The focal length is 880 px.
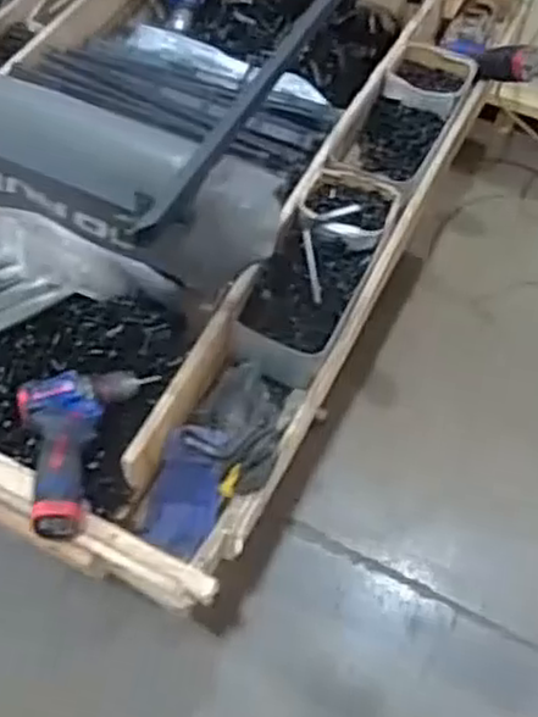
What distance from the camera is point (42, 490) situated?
917 millimetres

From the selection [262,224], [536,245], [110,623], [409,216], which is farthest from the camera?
[536,245]

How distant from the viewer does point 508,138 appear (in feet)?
7.060

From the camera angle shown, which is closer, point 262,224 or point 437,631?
point 262,224

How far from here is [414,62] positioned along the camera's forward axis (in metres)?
1.382

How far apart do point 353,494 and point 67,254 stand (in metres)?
0.774

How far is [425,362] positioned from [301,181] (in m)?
0.678

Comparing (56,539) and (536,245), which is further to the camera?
(536,245)

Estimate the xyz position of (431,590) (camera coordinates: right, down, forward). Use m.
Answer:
(0.270, 0.392, 1.587)

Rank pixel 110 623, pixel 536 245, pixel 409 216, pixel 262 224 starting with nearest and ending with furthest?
pixel 262 224 → pixel 409 216 → pixel 110 623 → pixel 536 245

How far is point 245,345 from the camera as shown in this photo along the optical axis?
1101 millimetres

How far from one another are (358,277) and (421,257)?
806mm

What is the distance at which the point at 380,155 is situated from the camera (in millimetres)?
1319

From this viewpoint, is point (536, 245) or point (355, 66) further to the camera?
point (536, 245)

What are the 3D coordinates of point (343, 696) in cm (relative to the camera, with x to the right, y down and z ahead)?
(11.2, 53.6, 148.0)

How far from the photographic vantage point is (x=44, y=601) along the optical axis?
149.5 centimetres

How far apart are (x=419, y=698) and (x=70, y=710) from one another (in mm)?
557

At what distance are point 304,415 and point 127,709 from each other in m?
0.662

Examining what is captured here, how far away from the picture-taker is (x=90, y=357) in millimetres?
1108

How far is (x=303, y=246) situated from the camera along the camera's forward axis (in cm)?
114.0

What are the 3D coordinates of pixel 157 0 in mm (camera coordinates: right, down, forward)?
(-204, -659, 1547)

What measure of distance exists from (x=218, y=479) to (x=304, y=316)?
23.2 cm

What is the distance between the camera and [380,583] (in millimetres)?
1589
